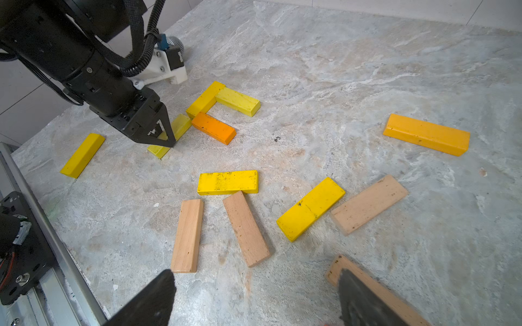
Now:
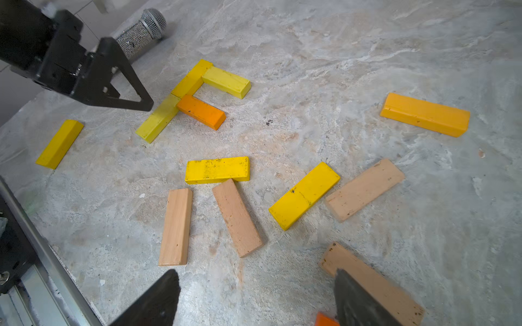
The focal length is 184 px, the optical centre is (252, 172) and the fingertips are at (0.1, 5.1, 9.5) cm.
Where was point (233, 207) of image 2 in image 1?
[242, 218]
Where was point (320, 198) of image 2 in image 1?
[325, 211]
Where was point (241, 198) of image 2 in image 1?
[249, 209]
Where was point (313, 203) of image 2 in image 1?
[319, 216]
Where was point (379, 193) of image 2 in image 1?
[383, 208]
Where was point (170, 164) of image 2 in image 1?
[183, 176]
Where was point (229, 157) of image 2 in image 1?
[239, 171]
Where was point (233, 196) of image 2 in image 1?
[242, 208]
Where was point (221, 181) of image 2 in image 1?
[231, 193]
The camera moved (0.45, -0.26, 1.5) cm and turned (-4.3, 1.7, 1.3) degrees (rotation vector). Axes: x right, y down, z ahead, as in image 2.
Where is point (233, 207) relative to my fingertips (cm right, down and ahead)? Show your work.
Same point in image 1: (242, 218)
Lens distortion: small
Without the rotation = (242, 218) rotated by (4.3, -1.7, -1.3) degrees = (238, 204)
Parallax in x = 238 - 233 = 5 px, too small to triangulate
Estimated depth ≈ 23.0 cm
Right of the camera ≈ -2.4 cm
Down from the camera ≈ 4.1 cm
From the fingertips = (right, down, depth) - fingertips = (-2.4, 4.1, 23.0) - (0.1, 5.1, 9.5) = (-2.5, -1.0, 13.5) cm
Between the fingers? no
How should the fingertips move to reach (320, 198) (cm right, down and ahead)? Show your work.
Same point in image 1: (325, 211)
Lens distortion: small
Without the rotation = (325, 211) rotated by (4.3, -1.7, -1.3) degrees = (319, 195)
Parallax in y = 195 - 198 = -3 px, too small to triangulate
Estimated depth ≈ 23.0 cm
Right of the camera ≈ 8.4 cm
Down from the camera ≈ 3.0 cm
From the fingertips = (right, down, depth) - fingertips = (8.4, 3.0, 23.0) - (0.1, 5.1, 9.5) = (8.3, -2.1, 13.5) cm
Between the fingers? no
